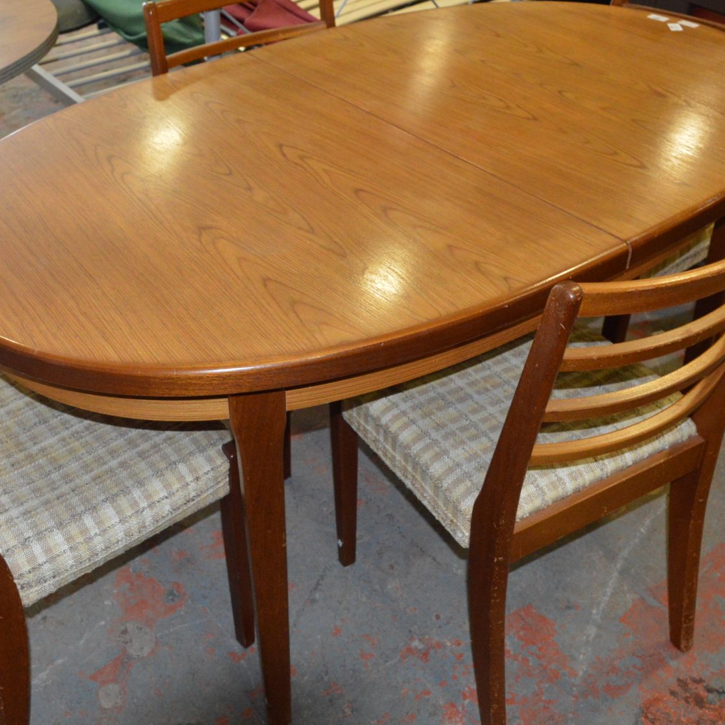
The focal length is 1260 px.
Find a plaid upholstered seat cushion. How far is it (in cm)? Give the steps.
Location: (471, 428)
Opposite edges: (364, 441), (691, 421)
Size in pixels = sqrt((691 - 364)**2 + (441 - 421)**2) = 328 px
Real size ~ 46.2 cm
Distance from the camera = focal length * real size / size in pixels = 1260 * 46.2 / 328 = 177.5 cm
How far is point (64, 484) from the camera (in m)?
1.702
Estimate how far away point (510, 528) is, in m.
1.633
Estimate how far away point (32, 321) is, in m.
1.571
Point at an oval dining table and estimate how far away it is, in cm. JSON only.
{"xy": [340, 221], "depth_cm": 171.9}
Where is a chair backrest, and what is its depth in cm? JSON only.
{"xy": [686, 381], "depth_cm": 159.4}
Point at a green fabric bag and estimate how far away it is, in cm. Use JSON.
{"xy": [125, 0], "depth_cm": 372.5}
